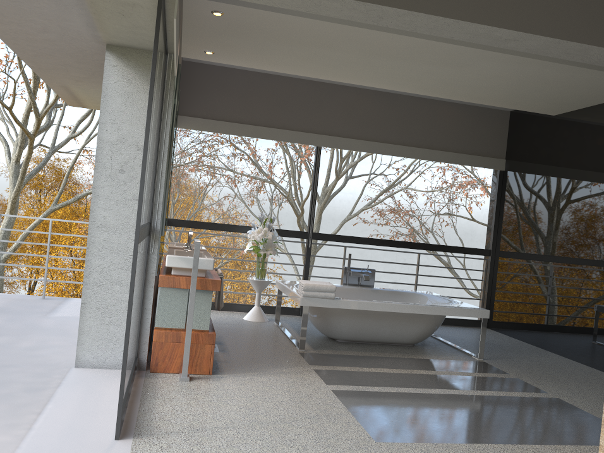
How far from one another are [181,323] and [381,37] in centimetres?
281

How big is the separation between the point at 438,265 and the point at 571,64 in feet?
16.1

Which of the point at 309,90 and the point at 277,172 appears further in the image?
the point at 277,172

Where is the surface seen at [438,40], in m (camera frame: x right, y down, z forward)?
(1.13, -1.53, 4.62)

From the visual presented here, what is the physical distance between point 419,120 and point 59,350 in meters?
5.19

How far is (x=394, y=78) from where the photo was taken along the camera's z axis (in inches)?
231

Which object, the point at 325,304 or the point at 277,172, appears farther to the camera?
the point at 277,172

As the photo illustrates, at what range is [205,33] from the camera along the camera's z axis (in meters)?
4.99

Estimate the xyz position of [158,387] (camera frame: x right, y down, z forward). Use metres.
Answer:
(-0.95, 1.07, 3.73)

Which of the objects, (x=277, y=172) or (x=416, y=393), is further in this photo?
(x=277, y=172)

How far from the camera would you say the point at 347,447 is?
9.97 feet

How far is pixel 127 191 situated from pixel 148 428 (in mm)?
1730

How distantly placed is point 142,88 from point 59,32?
642 millimetres

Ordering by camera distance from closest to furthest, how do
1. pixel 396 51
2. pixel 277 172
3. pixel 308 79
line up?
pixel 396 51
pixel 308 79
pixel 277 172

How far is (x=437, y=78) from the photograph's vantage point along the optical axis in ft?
18.7

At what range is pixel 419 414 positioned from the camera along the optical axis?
3733mm

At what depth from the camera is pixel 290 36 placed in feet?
15.9

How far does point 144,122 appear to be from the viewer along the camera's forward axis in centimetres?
403

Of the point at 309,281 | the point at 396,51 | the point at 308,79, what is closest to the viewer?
the point at 396,51

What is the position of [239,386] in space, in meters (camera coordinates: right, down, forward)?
(-0.44, 1.12, 3.94)

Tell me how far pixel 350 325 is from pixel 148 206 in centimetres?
275

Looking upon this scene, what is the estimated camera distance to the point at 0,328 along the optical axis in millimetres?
4889

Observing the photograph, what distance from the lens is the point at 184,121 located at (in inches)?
266
